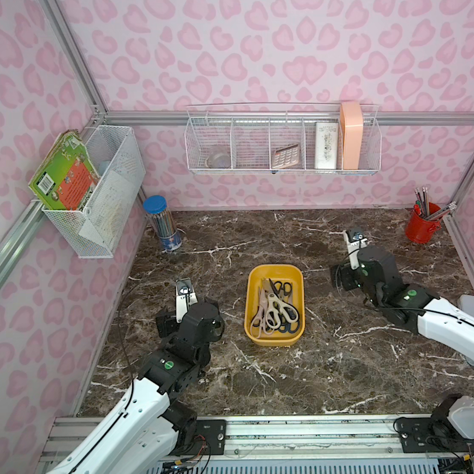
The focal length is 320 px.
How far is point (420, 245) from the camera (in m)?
1.127
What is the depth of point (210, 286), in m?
1.020
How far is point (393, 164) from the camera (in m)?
1.128
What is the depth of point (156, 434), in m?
0.609
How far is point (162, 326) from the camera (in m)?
0.713
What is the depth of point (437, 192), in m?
1.222
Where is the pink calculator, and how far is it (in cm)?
(286, 156), 96.0 cm
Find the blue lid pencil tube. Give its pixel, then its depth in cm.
(170, 238), 108.1 cm
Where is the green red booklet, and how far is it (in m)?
(65, 176), 0.731 m
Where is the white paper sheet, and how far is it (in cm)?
(106, 217), 83.9 cm
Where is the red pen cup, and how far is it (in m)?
(423, 228), 1.085 m
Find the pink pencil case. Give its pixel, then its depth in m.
(352, 112), 0.836 m
